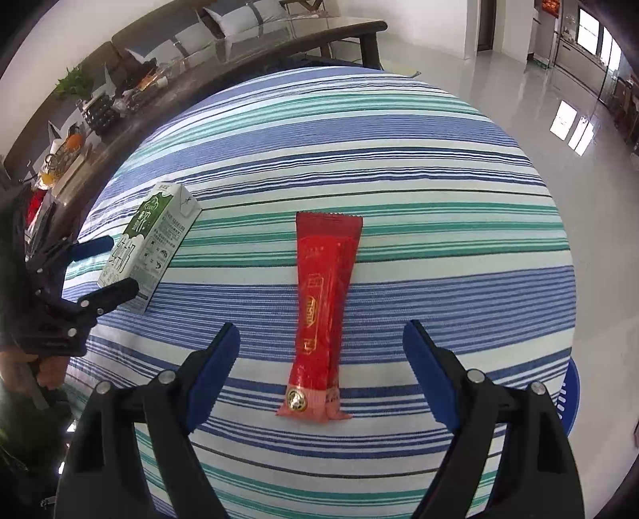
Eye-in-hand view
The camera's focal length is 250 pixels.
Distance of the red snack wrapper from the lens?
~128 millimetres.

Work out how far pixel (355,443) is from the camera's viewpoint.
~115 millimetres.

